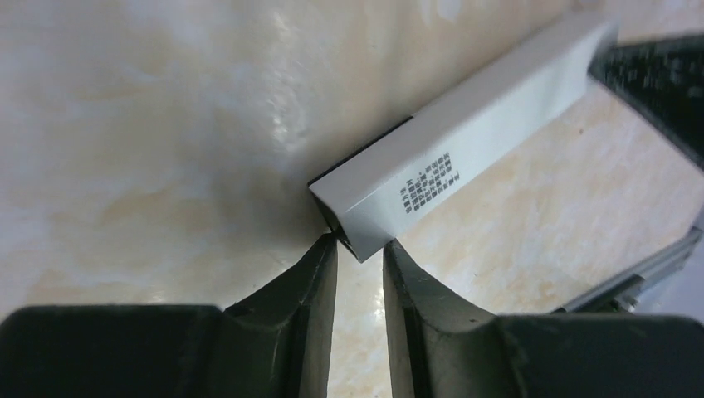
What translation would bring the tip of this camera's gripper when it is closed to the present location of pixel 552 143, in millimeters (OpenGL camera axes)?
(118, 53, -66)

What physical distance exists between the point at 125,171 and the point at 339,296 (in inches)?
4.20

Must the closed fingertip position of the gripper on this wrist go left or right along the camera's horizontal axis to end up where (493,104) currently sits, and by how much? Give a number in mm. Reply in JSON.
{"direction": "right", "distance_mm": 51}

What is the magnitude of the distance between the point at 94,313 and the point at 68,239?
87 mm

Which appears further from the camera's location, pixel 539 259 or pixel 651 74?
pixel 539 259

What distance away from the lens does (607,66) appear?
0.149 meters

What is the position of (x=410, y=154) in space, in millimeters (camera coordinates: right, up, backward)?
(18, 16, -126)

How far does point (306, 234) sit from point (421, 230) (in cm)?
6.6

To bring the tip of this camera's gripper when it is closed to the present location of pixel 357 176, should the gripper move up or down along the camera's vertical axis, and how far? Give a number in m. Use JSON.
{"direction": "up", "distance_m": 0.027}

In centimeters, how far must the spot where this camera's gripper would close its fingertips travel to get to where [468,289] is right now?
12.3

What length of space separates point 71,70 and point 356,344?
6.77 inches

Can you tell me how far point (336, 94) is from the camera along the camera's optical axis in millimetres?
125

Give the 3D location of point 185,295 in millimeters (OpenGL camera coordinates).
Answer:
(-62, -35, -127)

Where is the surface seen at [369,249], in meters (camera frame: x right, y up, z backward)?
(0.004, -0.018, -0.130)

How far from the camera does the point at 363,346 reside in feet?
0.660

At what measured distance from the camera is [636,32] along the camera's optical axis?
0.698 feet

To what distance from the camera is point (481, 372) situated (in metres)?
0.042

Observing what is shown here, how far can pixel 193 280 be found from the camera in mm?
127

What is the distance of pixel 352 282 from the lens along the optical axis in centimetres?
17.2

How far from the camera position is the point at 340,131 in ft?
0.434

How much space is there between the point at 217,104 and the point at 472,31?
10.5cm

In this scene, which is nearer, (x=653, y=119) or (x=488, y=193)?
(x=653, y=119)

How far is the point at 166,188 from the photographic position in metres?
0.108

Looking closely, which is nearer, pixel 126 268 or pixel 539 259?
pixel 126 268

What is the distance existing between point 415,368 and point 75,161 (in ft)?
0.321

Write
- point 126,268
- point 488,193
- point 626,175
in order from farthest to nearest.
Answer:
point 626,175
point 488,193
point 126,268

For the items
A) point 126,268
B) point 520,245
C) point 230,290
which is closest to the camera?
point 126,268
